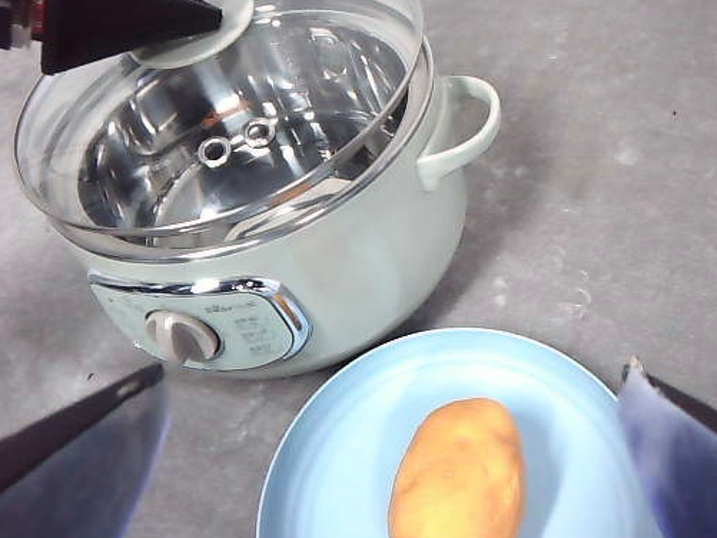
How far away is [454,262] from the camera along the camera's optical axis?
439 millimetres

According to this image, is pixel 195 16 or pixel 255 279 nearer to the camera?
pixel 255 279

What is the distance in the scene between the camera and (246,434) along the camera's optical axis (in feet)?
1.312

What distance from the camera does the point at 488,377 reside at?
374mm

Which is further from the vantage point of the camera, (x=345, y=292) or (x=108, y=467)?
(x=345, y=292)

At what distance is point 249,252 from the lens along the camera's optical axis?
311 mm

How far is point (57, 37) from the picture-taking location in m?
0.325

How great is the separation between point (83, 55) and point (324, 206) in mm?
150

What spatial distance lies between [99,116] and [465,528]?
33.5 centimetres

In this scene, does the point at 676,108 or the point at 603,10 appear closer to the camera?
the point at 676,108

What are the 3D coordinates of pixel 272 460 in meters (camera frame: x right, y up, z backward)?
(-0.046, -0.104, -0.356)

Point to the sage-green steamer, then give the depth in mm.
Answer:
[358, 238], 329 mm

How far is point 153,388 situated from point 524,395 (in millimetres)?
295

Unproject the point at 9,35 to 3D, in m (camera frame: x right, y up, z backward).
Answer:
(-0.166, 0.112, -0.317)

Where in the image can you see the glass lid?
(235,87)

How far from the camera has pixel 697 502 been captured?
0.271ft

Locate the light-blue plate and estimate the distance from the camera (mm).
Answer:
(344,490), 357 mm

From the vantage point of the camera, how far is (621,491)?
0.322 feet

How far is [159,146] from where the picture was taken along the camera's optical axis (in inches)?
17.70

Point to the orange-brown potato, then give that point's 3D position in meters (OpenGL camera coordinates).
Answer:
(457, 490), at (0.044, -0.098, -0.285)

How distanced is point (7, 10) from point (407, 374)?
275 mm
